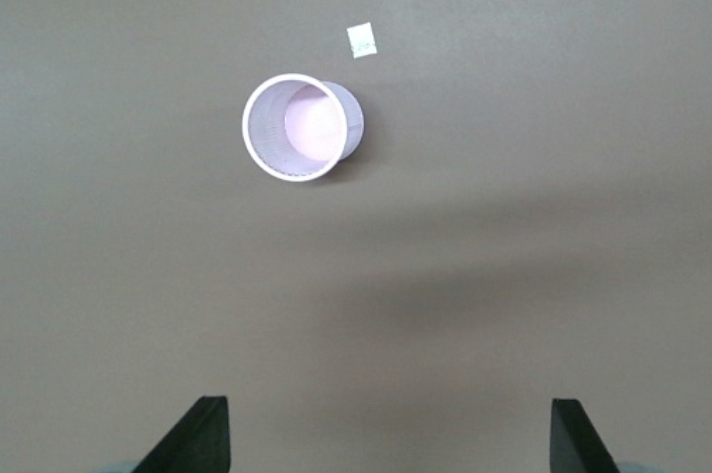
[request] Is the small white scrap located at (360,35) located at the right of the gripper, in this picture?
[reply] No
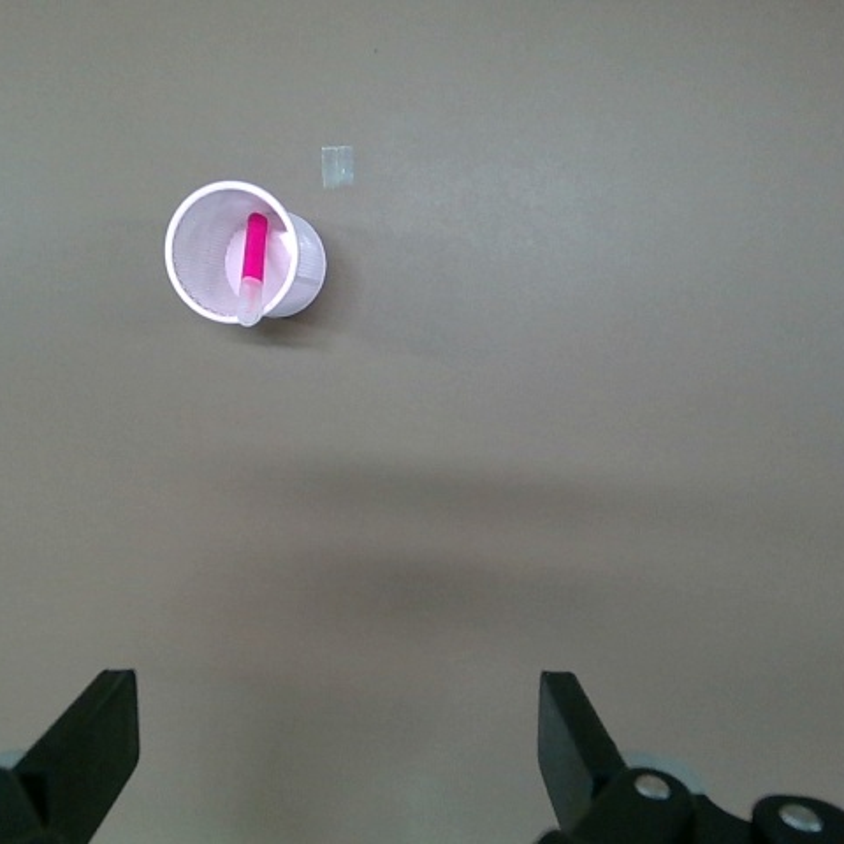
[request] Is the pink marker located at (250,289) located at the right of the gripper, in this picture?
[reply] No
